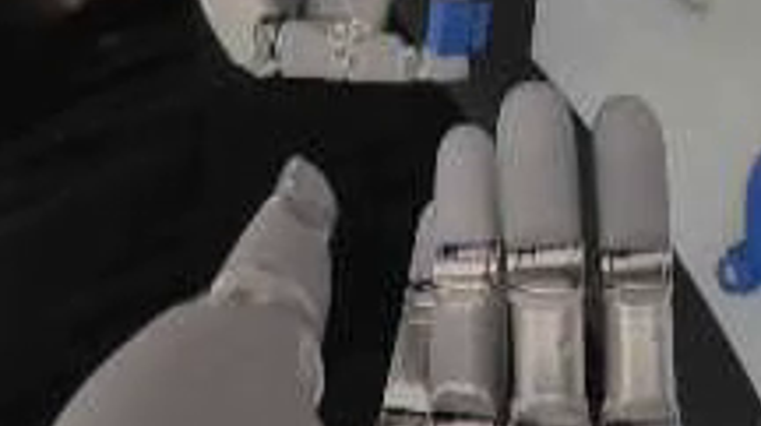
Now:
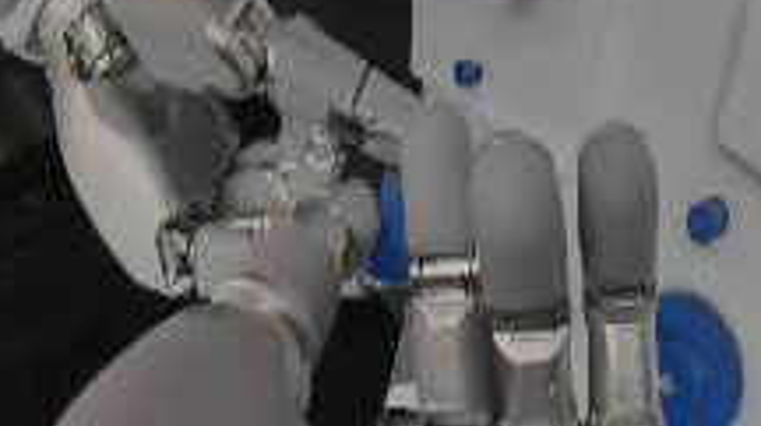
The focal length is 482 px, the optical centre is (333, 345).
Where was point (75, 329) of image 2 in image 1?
[171, 155]
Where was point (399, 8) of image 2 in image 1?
out of view
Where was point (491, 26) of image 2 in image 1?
out of view
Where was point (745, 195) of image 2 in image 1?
out of view
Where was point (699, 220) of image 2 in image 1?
out of view
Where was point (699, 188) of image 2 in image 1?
out of view
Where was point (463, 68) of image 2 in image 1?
out of view
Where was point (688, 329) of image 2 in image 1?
out of view
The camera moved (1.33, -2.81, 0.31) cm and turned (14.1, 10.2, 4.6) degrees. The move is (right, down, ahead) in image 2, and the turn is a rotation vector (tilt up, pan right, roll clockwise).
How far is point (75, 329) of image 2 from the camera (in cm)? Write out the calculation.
Same point in image 1: (171, 155)
Lens distortion: too large to triangulate
Estimated depth ≈ 100.2 cm
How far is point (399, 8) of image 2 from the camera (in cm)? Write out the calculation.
Same point in image 1: out of view, so can't triangulate
Estimated depth ≈ 34.0 cm
